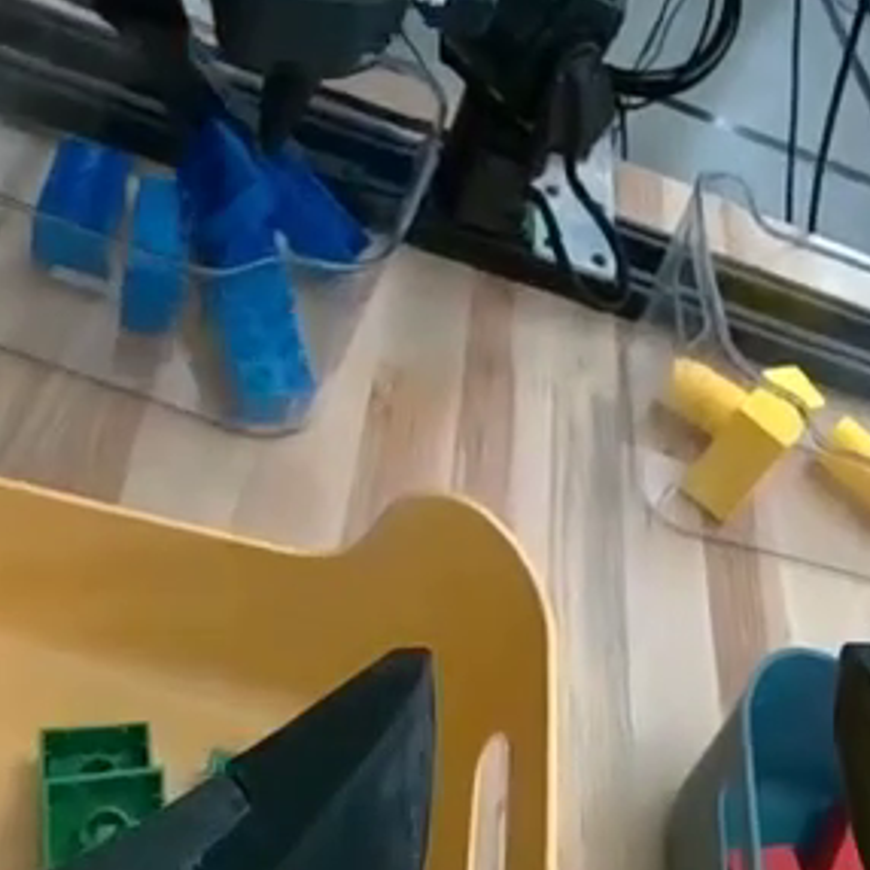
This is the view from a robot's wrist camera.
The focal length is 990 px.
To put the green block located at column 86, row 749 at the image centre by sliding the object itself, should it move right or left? right
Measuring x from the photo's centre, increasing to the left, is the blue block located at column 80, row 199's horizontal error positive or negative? positive
